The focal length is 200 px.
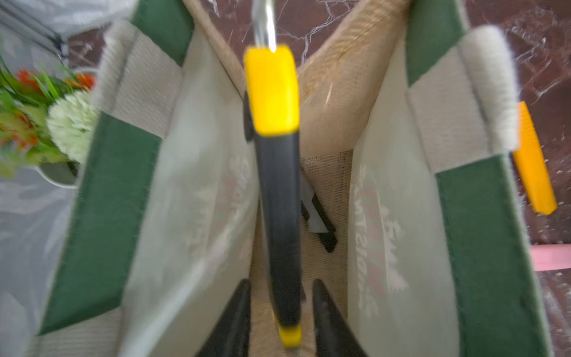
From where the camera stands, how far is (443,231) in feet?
0.287

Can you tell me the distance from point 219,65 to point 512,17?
430 mm

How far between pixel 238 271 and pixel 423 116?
8.98 inches

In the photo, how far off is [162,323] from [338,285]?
0.682 feet

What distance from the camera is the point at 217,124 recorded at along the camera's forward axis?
0.151 meters

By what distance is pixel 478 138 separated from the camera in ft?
0.230

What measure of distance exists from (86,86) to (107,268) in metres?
0.213

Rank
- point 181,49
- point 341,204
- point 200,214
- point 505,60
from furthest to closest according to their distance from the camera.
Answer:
point 341,204
point 200,214
point 181,49
point 505,60

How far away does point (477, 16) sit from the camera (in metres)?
0.295

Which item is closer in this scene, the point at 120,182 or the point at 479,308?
the point at 479,308

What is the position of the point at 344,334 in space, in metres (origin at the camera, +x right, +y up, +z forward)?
(0.019, -0.047, 0.063)

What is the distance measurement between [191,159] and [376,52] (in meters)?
0.122

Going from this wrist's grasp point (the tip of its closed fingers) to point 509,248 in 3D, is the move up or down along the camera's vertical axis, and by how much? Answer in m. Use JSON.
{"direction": "up", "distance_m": 0.029}

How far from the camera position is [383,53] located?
0.336 feet

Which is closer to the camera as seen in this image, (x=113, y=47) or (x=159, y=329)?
(x=113, y=47)

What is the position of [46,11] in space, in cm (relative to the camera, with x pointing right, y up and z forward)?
(-44.2, 28.8, 37.1)

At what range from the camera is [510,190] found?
6.3cm

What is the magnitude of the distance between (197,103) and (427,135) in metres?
0.129

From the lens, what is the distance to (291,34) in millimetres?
329

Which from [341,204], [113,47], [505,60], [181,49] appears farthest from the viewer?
[341,204]

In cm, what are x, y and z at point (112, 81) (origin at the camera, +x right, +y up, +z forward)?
(-7.2, 3.8, 8.4)

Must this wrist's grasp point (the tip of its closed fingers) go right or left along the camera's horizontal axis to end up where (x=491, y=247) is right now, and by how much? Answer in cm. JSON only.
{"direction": "right", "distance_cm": 7.1}

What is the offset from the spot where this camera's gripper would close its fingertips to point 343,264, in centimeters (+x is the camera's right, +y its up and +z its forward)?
(7.8, -5.7, 16.8)

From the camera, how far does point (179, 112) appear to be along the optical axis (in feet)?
0.385

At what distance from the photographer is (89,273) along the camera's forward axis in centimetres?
8.8

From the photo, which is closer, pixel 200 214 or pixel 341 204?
pixel 200 214

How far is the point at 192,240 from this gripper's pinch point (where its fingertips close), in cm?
8.1
